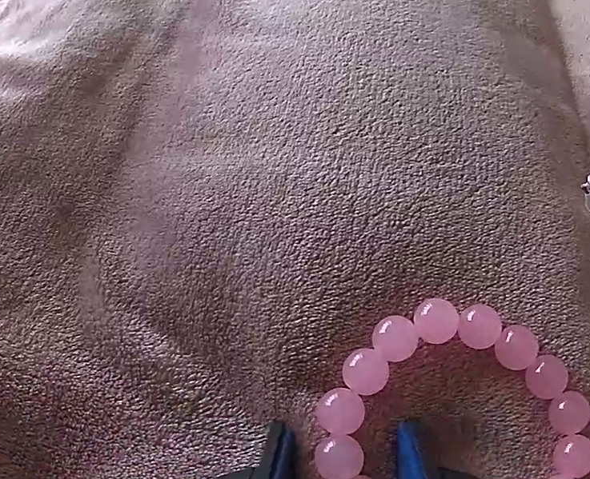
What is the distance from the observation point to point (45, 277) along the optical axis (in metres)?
0.152

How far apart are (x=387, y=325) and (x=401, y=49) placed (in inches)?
4.63

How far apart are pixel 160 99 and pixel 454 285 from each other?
0.451 ft

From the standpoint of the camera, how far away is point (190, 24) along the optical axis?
22.0 cm

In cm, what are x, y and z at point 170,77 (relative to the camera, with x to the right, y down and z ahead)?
(-5.4, -7.1, 20.0)

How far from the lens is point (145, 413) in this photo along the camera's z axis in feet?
0.398

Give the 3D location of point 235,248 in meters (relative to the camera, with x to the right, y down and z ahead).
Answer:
(-0.017, 0.002, 0.143)

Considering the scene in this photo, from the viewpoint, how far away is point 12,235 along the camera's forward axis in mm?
160

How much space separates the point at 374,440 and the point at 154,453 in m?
0.056

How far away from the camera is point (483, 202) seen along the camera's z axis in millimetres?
143

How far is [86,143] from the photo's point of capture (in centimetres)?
18.4

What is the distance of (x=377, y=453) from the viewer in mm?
109

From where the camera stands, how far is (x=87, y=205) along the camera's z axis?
0.170 meters

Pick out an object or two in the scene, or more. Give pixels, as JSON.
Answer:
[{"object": "pink bead bracelet", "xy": [501, 345]}]

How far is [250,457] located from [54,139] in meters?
0.149

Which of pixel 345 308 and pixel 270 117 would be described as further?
pixel 270 117

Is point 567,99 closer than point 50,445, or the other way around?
point 50,445

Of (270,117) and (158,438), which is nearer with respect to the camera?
(158,438)
